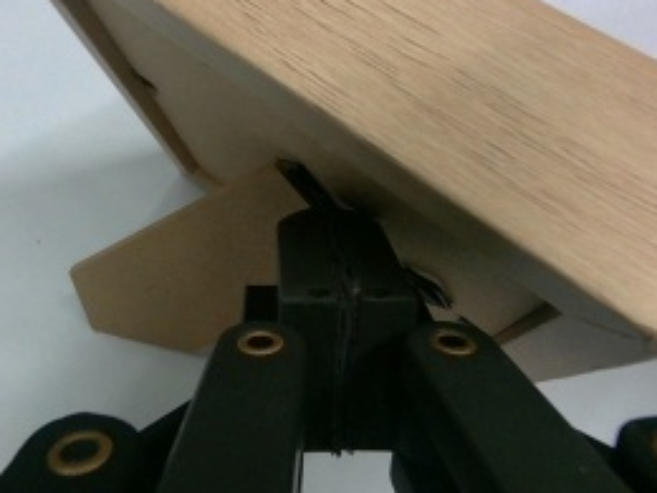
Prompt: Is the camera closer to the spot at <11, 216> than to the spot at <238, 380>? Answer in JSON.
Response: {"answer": false}

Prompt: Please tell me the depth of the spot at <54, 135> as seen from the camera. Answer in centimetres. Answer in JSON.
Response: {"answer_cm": 19.1}

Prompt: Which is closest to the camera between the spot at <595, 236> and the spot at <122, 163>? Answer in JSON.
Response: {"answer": "spot at <595, 236>"}

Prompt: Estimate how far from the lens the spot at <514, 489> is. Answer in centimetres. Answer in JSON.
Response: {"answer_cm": 4.6}

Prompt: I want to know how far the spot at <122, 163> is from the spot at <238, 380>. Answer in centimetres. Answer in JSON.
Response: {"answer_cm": 15.1}

